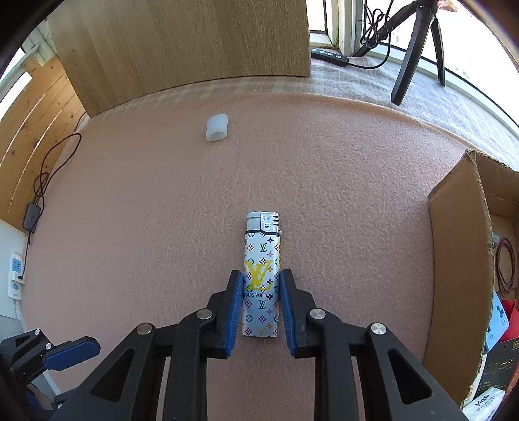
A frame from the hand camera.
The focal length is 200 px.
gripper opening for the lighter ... 0.02 meters
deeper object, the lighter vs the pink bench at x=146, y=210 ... The pink bench
